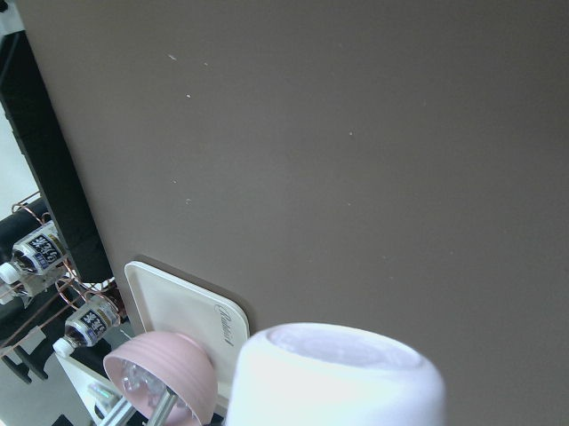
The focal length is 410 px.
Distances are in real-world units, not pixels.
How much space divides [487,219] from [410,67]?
13.3 centimetres

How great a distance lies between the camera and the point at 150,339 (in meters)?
0.64

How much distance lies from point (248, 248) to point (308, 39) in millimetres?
251

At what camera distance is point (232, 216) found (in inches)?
18.26

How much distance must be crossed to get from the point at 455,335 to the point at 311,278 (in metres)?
0.16

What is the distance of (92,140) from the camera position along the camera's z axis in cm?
50.6

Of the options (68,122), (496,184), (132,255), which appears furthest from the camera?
(132,255)

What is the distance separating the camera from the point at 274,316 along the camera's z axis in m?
0.54

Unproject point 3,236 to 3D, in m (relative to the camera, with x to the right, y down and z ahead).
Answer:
(-0.443, 0.033, 0.648)

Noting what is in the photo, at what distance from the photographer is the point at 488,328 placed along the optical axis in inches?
15.09

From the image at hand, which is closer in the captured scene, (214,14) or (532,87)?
(532,87)

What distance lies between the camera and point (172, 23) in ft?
1.17

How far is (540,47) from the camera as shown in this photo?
0.803ft

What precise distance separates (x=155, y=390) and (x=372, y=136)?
1.932ft

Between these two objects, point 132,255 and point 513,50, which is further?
point 132,255

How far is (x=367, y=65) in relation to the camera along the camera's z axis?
298 millimetres

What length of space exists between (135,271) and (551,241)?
21.23 inches

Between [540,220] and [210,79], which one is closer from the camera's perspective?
[540,220]

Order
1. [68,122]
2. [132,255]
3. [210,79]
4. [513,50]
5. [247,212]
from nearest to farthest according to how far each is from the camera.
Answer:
[513,50], [210,79], [247,212], [68,122], [132,255]

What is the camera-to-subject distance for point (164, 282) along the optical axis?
0.61m

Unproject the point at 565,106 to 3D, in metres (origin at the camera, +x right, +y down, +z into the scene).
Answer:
(0.174, -0.068, 0.255)

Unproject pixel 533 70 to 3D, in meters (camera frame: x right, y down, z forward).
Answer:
(0.153, -0.089, 0.253)

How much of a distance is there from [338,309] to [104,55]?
365 mm
